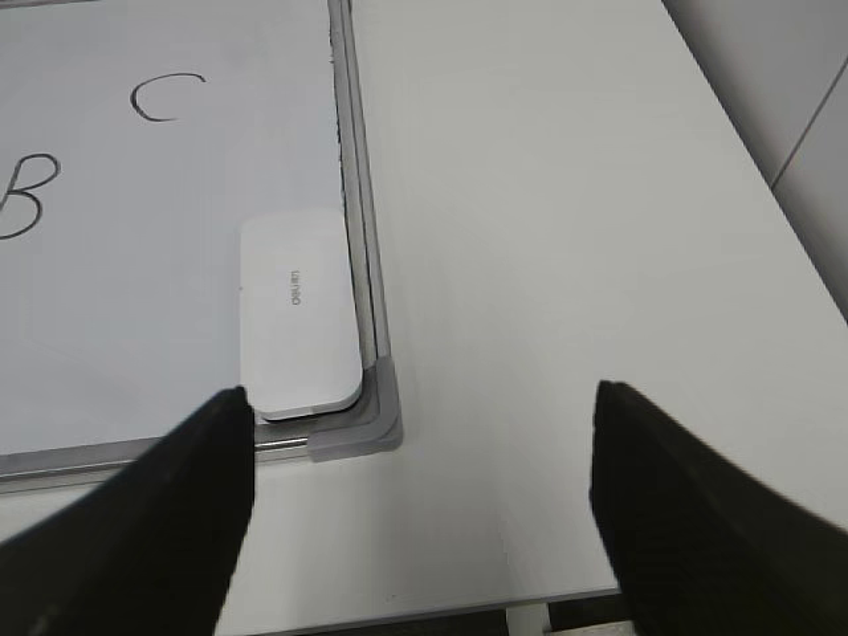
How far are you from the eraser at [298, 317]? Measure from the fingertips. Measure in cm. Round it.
25 centimetres
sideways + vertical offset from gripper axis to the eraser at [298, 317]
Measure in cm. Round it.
left by 6 centimetres; down by 9 centimetres
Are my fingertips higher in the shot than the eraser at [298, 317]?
no
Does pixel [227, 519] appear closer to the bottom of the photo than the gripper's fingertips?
yes
